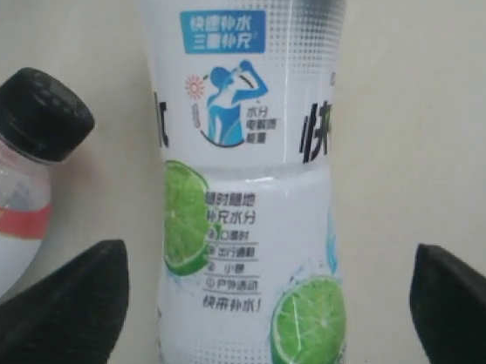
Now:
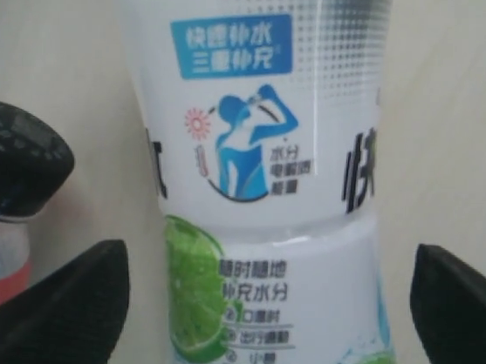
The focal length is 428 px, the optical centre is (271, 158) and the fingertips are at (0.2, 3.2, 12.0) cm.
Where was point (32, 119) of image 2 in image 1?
[63, 87]
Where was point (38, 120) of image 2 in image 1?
[68, 89]
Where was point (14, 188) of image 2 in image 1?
[47, 136]
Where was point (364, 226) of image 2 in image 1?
[318, 175]
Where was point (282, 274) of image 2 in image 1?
[252, 203]
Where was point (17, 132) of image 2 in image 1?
[53, 93]
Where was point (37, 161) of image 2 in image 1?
[68, 116]
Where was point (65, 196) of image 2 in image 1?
[81, 158]
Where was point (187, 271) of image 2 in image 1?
[180, 202]
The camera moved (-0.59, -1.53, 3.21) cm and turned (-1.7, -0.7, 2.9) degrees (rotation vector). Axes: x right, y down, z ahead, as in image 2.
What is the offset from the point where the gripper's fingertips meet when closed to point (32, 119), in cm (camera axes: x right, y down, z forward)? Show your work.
In image 1: (63, 87)
Lens distortion: small
With the camera's turn undone = (63, 87) rotated by (1.7, 0.7, -2.9) degrees = (65, 85)
Parallax in y = 85 - 119 = -34 px
Pixels from centre = 85 - 158 = -73 px
Depth = (focal length * move down - pixels from centre * move ahead) / parallax = (428 * (-1.53) - (-73) * 3.21) / (-34) = (-654.84 - (-234.33)) / (-34) = -420.51 / (-34) = 12.4 cm
Right of the camera = (x - centre x) * depth / focal length = (32 - 271) * 12.4 / 428 = -6.9 cm
Down from the camera = (y - centre y) * depth / focal length = (119 - 158) * 12.4 / 428 = -1.1 cm
Offset = (right, down, depth) - fingertips = (-6.9, -1.1, 12.4) - (0.2, 3.2, 12.0) = (-7.1, -4.3, 0.4) cm
Between the fingers? no
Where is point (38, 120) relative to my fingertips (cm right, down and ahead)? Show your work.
In image 1: (68, 89)
Lens distortion: small
With the camera's turn undone = (68, 89) rotated by (1.7, 0.7, -2.9) degrees = (70, 87)
Parallax in y = 87 - 120 = -33 px
Pixels from centre = 87 - 158 = -71 px
Depth = (focal length * move down - pixels from centre * move ahead) / parallax = (428 * (-1.53) - (-71) * 3.21) / (-33) = (-654.84 - (-227.91)) / (-33) = -426.93 / (-33) = 12.9 cm
Right of the camera = (x - centre x) * depth / focal length = (38 - 271) * 12.9 / 428 = -7.0 cm
Down from the camera = (y - centre y) * depth / focal length = (120 - 158) * 12.9 / 428 = -1.1 cm
Offset = (right, down, depth) - fingertips = (-7.0, -1.1, 12.9) - (0.2, 3.2, 12.0) = (-7.2, -4.3, 0.9) cm
Between the fingers? no
